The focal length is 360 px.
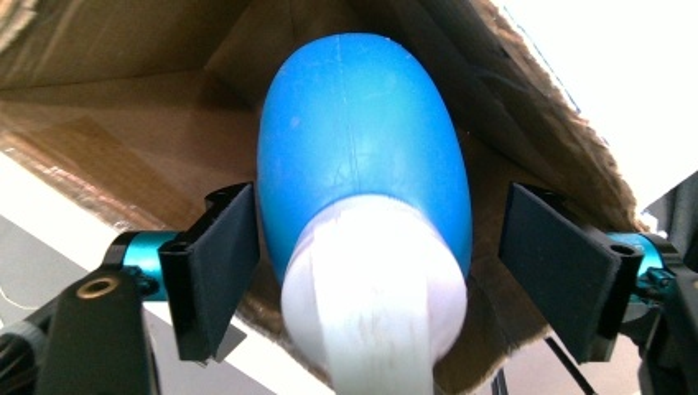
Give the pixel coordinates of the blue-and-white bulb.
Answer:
(362,190)

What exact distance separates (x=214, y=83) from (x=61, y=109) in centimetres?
12.7

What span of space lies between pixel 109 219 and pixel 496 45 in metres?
0.101

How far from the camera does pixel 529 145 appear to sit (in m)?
0.120

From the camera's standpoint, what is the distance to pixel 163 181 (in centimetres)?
11.1

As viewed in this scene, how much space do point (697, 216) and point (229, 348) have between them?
19.56 inches

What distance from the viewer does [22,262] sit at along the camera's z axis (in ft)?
0.990

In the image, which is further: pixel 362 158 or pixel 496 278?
pixel 496 278

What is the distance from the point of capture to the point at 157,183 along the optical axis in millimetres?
107

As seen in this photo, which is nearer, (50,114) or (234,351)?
(50,114)

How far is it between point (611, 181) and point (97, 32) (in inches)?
5.68

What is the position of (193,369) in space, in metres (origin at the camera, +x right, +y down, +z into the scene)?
(-0.149, 0.164, 0.339)

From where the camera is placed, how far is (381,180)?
0.232ft

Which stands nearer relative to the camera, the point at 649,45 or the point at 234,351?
the point at 649,45

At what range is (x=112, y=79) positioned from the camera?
0.428ft

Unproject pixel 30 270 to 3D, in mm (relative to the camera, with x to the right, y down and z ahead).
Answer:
(-273, 63, 304)

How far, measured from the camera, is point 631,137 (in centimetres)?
25.0

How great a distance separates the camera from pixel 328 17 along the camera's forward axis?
22.1 cm
